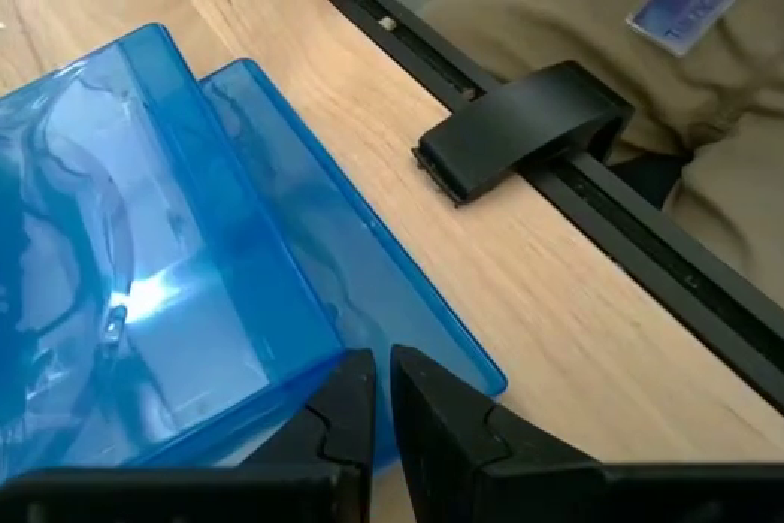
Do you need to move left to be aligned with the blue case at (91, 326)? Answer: yes
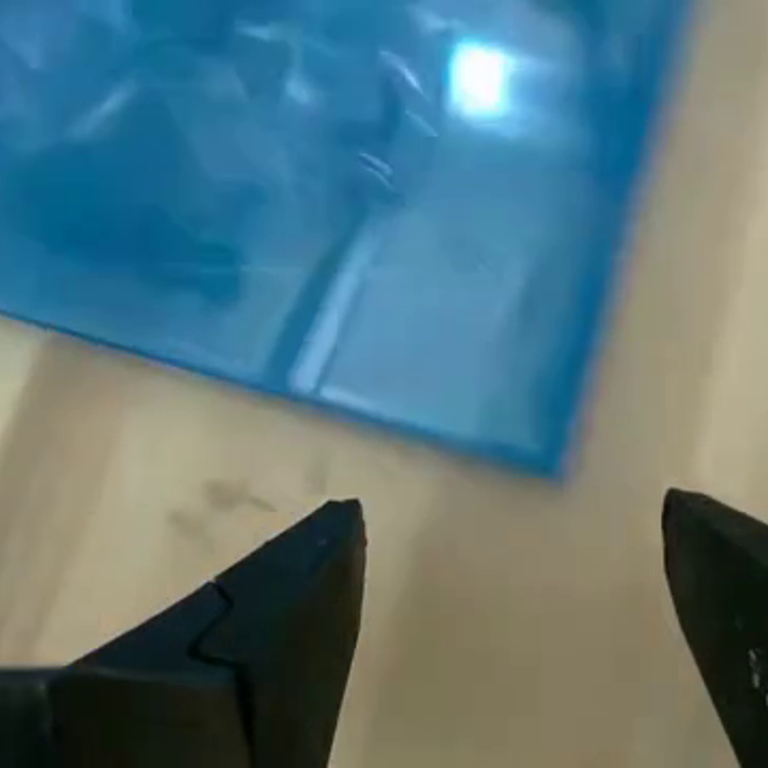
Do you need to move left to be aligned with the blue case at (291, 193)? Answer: yes
